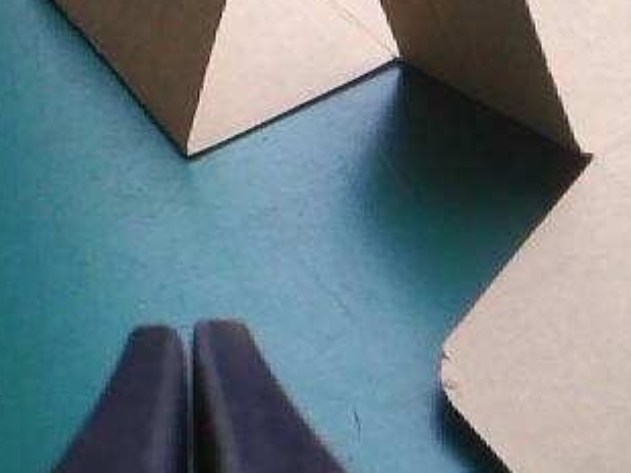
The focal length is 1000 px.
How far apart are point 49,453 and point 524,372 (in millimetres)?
143

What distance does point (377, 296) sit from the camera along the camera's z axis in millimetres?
337

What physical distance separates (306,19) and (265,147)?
80mm

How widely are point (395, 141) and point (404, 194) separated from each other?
0.027m

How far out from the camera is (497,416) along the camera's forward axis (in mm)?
311

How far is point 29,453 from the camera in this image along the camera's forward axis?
295 mm

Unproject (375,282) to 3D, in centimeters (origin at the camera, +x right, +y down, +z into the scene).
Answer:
(1.9, 1.5, 34.1)

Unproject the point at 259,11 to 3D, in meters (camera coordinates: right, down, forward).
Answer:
(-0.024, -0.098, 0.434)

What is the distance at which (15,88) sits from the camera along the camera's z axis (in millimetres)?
398

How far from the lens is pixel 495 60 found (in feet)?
1.209

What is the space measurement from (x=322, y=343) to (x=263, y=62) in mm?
138

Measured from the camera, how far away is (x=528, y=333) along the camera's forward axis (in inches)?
13.04

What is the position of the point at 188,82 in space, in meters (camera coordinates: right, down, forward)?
(-0.047, -0.057, 0.367)

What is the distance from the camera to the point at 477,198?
1.204 ft

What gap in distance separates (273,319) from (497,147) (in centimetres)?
11.4

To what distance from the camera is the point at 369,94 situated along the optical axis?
1.317ft

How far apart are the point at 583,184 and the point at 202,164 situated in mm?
135

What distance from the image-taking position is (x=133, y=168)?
0.370m
